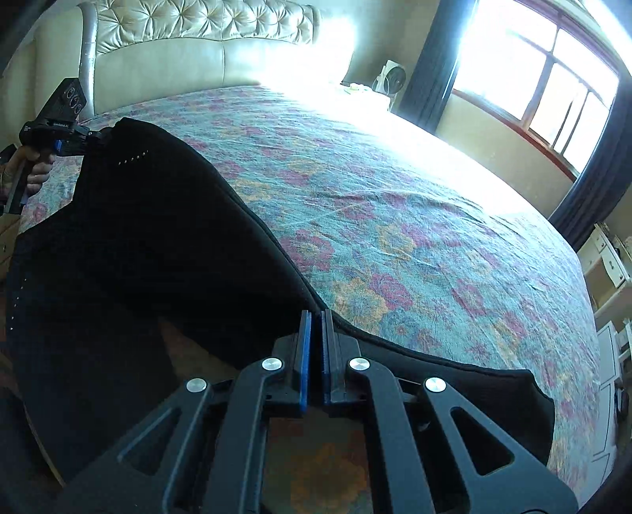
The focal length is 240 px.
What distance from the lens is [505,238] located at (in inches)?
22.01

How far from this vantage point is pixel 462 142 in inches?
85.14

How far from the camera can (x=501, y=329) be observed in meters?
0.323

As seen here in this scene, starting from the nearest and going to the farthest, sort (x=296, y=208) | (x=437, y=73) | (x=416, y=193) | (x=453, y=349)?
(x=453, y=349) → (x=296, y=208) → (x=416, y=193) → (x=437, y=73)

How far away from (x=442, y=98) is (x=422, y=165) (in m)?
2.117

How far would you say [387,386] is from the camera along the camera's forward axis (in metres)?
0.065

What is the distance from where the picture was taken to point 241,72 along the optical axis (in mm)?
897

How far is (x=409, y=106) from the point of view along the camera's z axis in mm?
2212

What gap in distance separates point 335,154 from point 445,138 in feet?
8.115

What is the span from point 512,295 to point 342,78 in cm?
175.5

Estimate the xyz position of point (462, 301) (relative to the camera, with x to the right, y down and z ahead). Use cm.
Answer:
(24.1, 7.3, 34.5)

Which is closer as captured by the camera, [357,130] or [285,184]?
[285,184]

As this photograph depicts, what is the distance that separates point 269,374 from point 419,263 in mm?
362

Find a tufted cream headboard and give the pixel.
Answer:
(197, 47)

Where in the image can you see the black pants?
(150,245)

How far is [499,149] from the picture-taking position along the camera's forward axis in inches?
75.12

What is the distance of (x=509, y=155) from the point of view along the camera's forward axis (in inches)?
72.93

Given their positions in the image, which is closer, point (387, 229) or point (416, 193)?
point (387, 229)

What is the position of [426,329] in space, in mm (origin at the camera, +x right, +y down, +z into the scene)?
(148, 97, 294)
